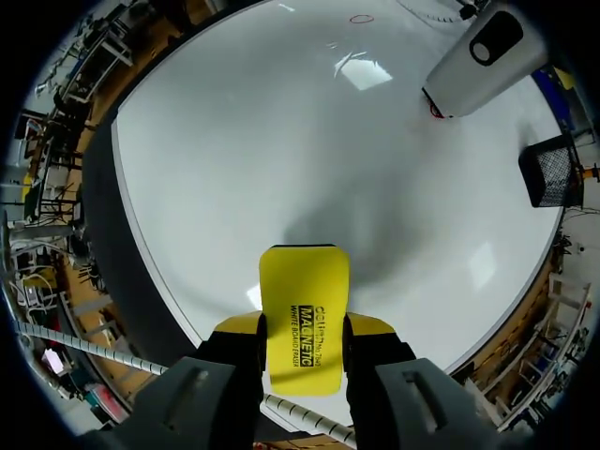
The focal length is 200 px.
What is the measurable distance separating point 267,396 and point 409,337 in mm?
164

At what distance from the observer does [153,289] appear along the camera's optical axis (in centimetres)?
16.8

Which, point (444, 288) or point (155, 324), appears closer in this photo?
point (444, 288)

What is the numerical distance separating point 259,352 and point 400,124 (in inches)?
7.58

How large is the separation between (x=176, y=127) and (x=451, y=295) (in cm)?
32.8

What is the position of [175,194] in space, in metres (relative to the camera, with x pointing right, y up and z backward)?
(-0.125, 0.034, -0.161)

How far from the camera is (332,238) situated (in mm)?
150

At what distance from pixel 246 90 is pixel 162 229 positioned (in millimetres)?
161

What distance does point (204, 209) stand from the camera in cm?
15.8

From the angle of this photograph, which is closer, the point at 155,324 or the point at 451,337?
the point at 451,337

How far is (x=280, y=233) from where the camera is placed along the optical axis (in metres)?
0.154

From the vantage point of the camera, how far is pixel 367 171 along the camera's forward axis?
0.146 metres

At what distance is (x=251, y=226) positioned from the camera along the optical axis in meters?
0.155

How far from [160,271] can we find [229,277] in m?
0.088

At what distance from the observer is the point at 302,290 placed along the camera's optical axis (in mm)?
97

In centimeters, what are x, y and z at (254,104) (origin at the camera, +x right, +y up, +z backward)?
(-4.6, 11.5, -15.2)

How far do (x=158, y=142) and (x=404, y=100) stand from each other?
0.853 feet

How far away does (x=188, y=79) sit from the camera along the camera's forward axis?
157 millimetres

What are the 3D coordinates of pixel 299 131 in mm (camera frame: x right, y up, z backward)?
(-4, 81, -149)

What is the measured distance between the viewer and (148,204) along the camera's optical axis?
6.47 inches

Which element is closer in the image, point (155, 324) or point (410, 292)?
point (410, 292)
